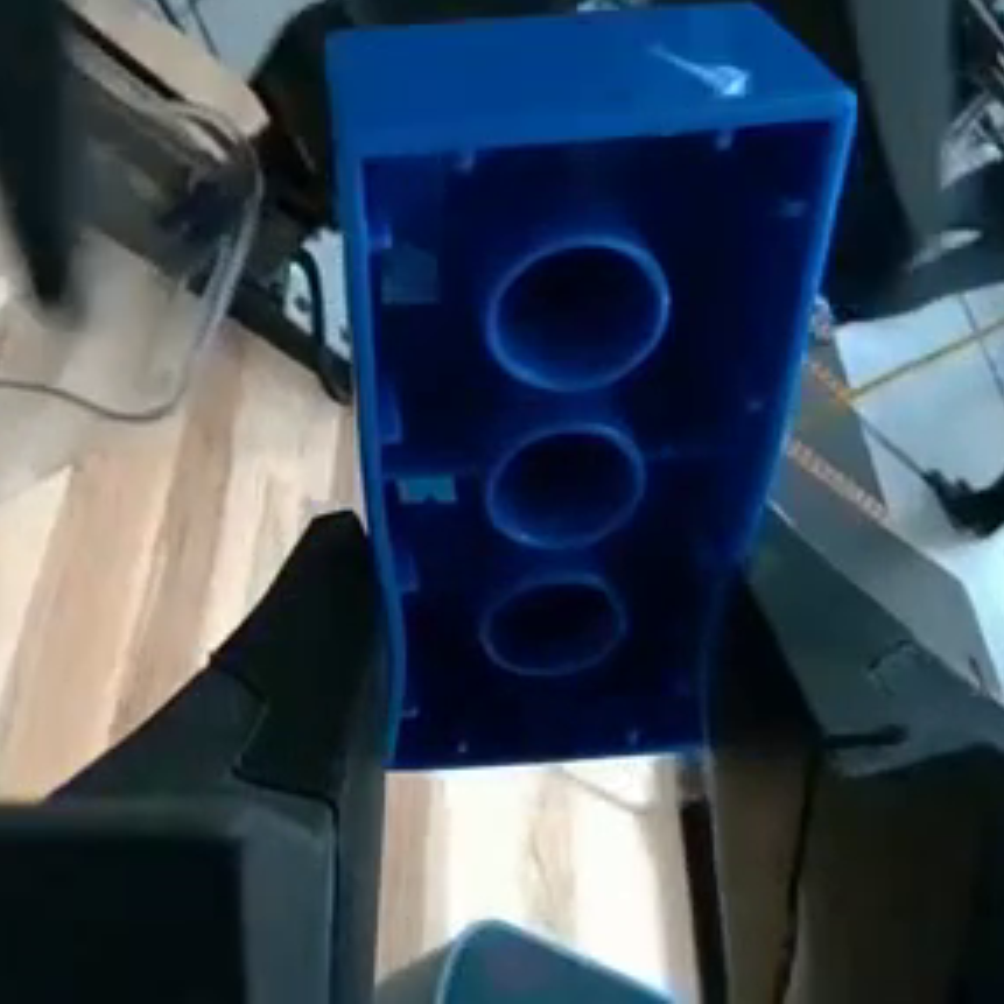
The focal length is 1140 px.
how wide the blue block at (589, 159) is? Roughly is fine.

Width-wise, the blue block at (589, 159) comes in at 0.03 metres.

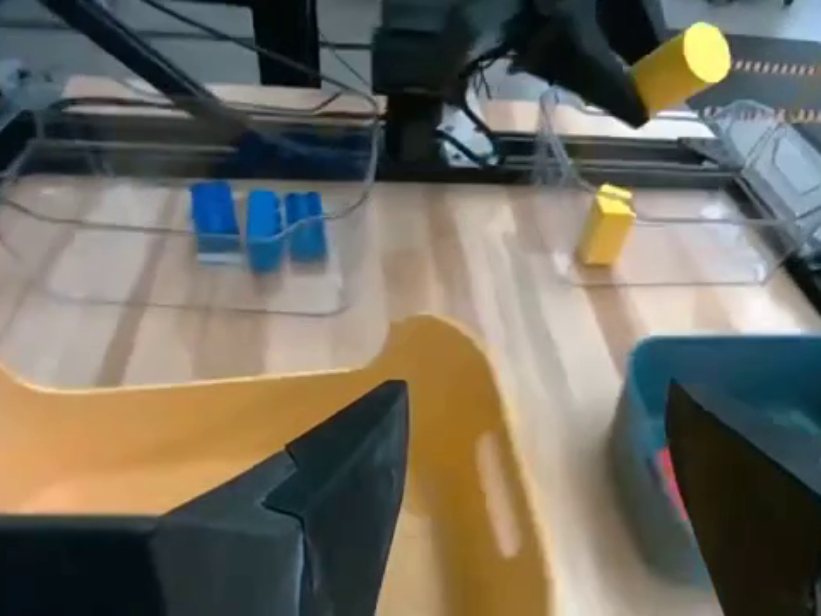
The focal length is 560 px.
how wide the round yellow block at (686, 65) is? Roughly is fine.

Width-wise, the round yellow block at (686, 65) comes in at 0.03 metres.

